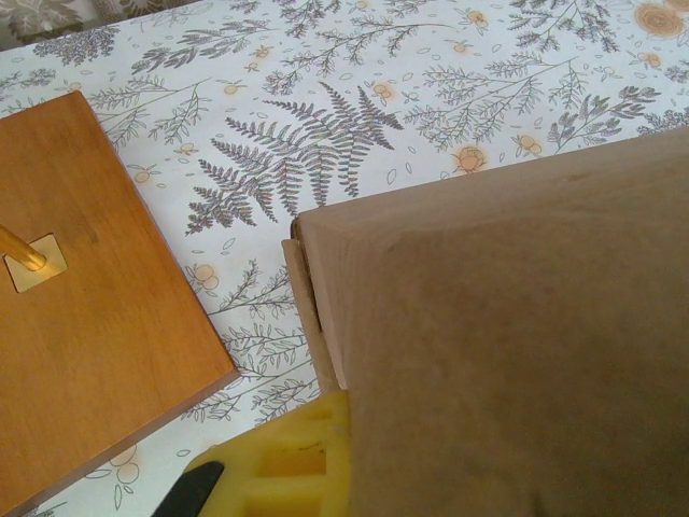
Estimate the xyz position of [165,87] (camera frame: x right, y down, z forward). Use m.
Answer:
(-0.129, -0.121, 0.293)

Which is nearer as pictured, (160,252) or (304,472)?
(304,472)

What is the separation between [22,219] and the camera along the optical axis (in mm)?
225

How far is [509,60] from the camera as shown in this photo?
0.321 metres

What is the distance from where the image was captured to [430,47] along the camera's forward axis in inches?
12.71

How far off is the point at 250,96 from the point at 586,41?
10.68 inches

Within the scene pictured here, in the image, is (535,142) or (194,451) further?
(535,142)

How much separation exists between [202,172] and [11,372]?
14.4 cm

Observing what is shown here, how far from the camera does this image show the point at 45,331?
20.0cm

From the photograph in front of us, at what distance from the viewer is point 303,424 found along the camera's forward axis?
7.5 cm

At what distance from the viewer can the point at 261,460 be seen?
0.220 ft

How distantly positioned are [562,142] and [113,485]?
330 mm

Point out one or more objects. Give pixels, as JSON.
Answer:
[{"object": "box wall", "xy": [506, 346]}]

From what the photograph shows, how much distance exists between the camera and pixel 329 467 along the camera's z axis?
2.44 inches

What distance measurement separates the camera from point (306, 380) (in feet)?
0.702

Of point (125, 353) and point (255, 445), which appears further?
point (125, 353)

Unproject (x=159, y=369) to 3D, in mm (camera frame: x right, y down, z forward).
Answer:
(-88, 52, 195)

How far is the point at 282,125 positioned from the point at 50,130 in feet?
0.459
